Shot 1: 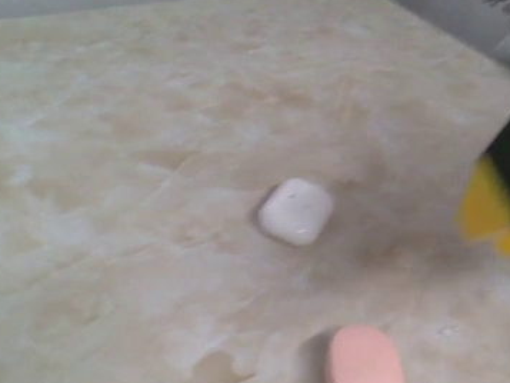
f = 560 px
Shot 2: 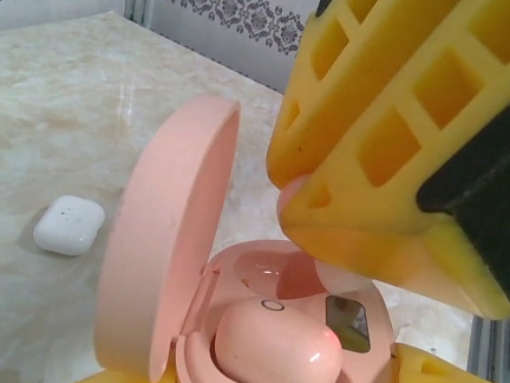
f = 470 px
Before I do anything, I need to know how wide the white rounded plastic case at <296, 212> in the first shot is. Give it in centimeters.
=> about 4.8 cm
